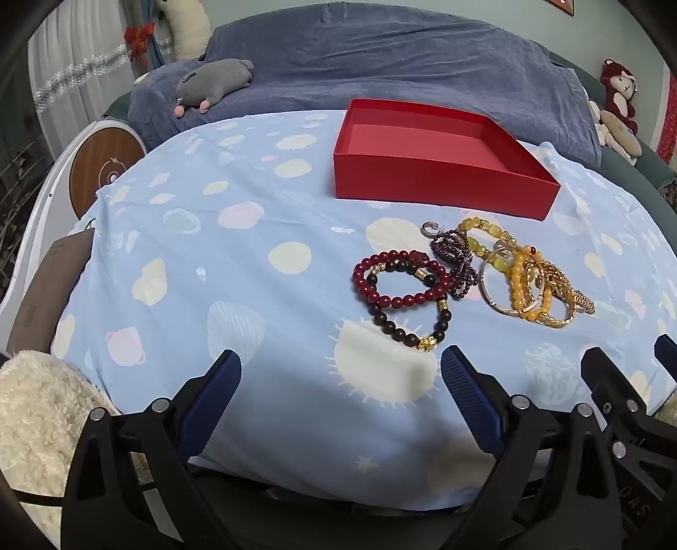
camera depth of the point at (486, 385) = 7.6 cm
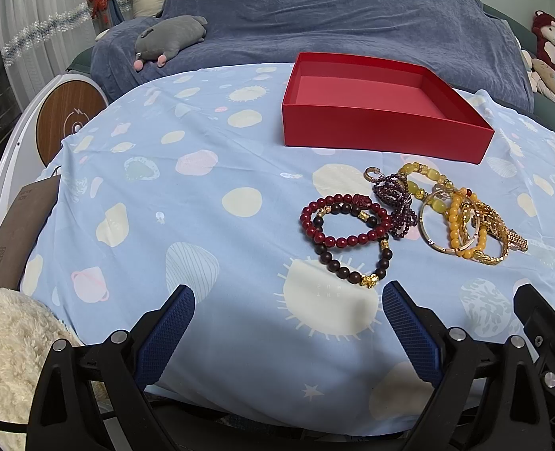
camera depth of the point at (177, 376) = 11.9 cm
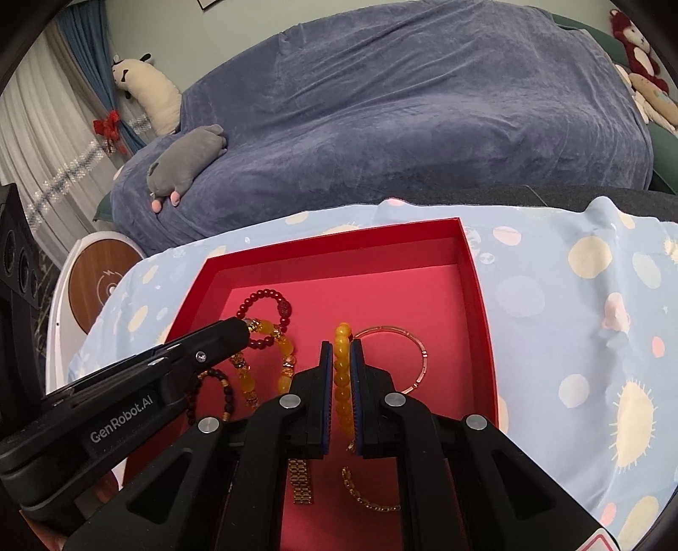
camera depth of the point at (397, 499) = 11.1 cm
